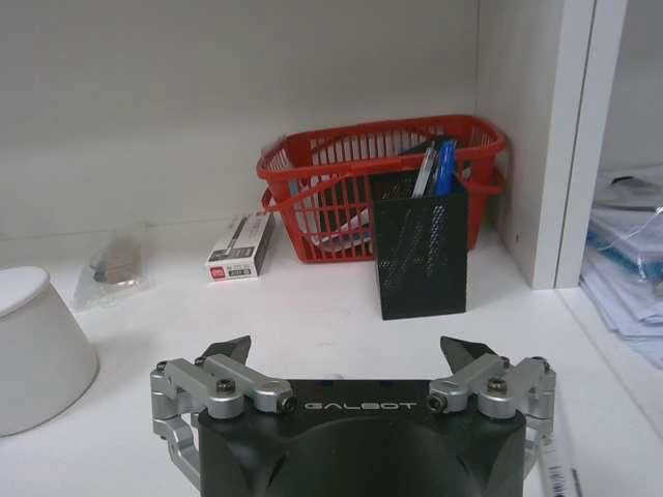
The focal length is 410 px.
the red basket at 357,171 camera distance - 0.37 metres
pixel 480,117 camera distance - 0.49 metres
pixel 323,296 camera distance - 0.40 metres
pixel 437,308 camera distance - 0.34 metres
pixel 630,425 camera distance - 0.23 metres
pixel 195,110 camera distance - 0.55 metres
